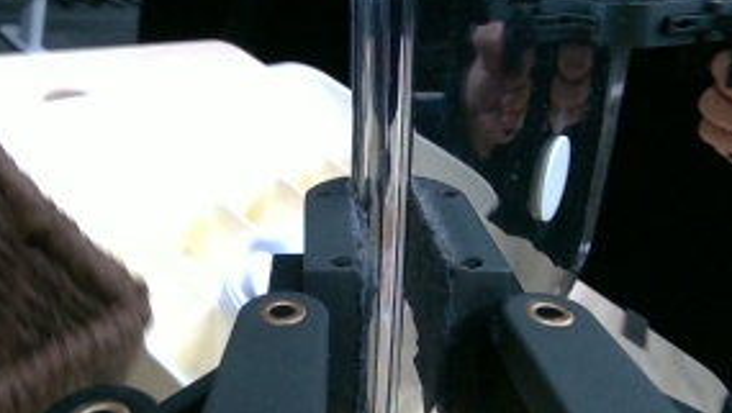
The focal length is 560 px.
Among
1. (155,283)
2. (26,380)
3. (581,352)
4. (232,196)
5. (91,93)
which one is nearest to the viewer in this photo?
(581,352)

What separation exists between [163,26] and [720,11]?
1597 millimetres

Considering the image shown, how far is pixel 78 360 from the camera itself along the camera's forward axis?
0.13m

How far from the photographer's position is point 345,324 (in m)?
0.08

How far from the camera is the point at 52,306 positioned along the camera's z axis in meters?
0.17

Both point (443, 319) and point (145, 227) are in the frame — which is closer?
point (443, 319)

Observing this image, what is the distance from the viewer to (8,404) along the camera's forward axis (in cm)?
11.5

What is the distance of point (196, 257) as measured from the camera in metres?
0.33

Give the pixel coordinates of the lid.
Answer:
(507, 37)

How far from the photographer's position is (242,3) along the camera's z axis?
141.5 cm

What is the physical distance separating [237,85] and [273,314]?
38.5 cm

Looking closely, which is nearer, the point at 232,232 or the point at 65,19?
the point at 232,232

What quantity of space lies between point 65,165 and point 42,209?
0.22m

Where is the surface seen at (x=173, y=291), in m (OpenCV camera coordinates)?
(-0.107, 0.047, 0.303)

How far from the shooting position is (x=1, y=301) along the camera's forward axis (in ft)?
0.62

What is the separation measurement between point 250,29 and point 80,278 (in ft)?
4.54

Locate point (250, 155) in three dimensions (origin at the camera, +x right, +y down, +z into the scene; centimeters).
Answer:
(-9.3, -4.1, 44.3)

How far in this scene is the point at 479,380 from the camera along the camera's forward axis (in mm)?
83
